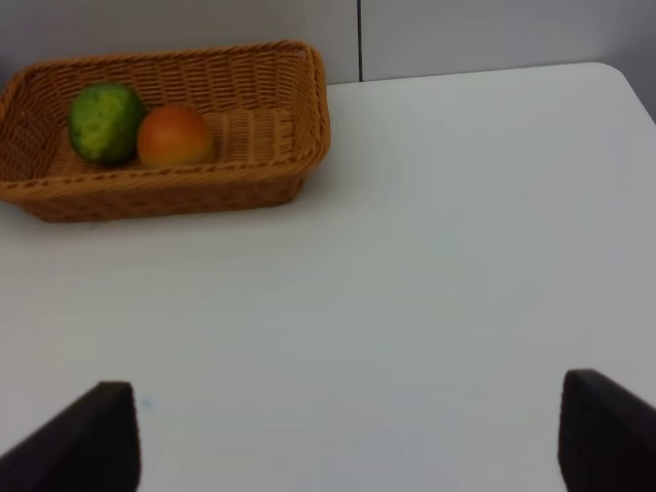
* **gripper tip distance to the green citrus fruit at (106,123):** 44.7cm
